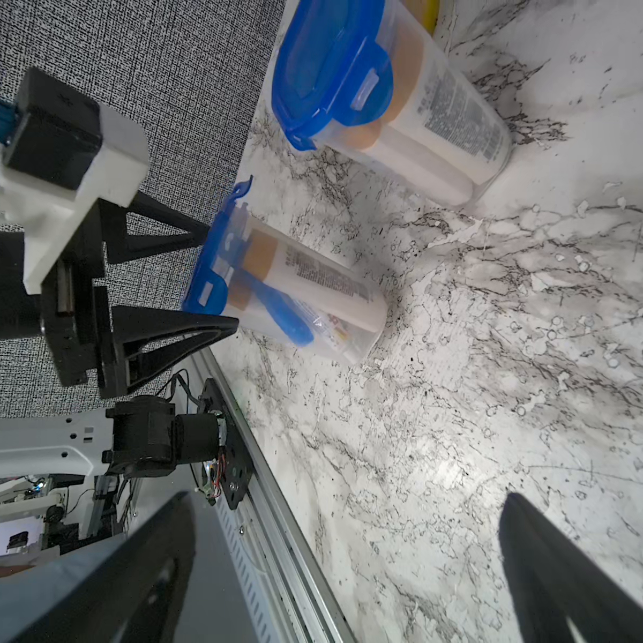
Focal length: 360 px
**You're trying to reach the blue toothbrush at pixel [283, 318]. Move left or right? Reply in plain English.**
My answer: left.

**Given the gripper's current pointing direction, how far ahead of the fingertips is the white bottle at pixel [321, 275]? Use centimetres. Reply in plain English.**
Around 19 centimeters forward.

**If you want to line up with the white bottle at pixel [321, 275], is it a left or a right move? Reply in plain English.**
The white bottle at pixel [321, 275]? left.

**How far ahead of the fingertips is the small toothpaste tube at pixel [341, 338], measured along the gripper's pointing direction? Use centimetres. Reply in plain English.**
The small toothpaste tube at pixel [341, 338]: 20 centimeters.

**would 24 centimeters of forward travel leave the gripper short of the blue toothbrush at pixel [283, 318]**
No

